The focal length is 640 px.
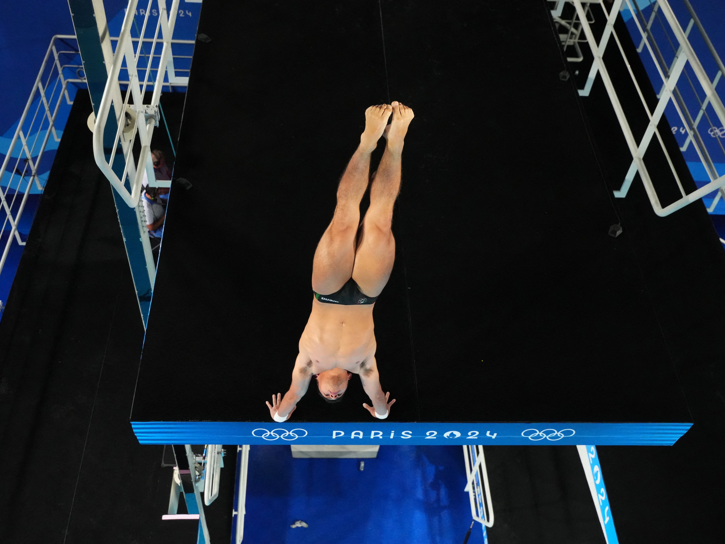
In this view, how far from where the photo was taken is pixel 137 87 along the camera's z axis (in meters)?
3.38

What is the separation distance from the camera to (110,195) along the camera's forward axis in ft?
17.0

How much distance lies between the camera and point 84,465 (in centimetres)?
385

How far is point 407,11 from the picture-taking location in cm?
515

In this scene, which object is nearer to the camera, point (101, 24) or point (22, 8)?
point (101, 24)

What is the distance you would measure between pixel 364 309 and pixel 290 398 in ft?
1.80

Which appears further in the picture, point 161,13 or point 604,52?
point 604,52

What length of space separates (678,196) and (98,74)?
3699mm

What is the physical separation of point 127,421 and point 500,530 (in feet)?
9.51

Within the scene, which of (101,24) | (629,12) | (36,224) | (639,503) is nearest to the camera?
(101,24)

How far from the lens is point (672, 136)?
4764mm

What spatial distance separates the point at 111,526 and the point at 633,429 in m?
2.93

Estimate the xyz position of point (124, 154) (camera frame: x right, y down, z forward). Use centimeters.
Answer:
(-121, -59, 322)

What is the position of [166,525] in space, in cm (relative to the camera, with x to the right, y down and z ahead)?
(-117, 151, 378)

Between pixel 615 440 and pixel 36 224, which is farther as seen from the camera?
pixel 36 224

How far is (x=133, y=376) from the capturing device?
4195 mm

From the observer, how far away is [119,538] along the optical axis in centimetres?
368

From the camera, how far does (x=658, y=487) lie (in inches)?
134

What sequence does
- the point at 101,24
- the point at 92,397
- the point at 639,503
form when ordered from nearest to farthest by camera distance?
the point at 101,24
the point at 639,503
the point at 92,397

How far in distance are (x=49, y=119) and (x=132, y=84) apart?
12.0ft

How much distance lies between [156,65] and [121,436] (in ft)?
13.7

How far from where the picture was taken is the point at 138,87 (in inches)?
134

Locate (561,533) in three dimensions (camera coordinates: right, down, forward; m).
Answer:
(1.49, 1.96, 4.78)
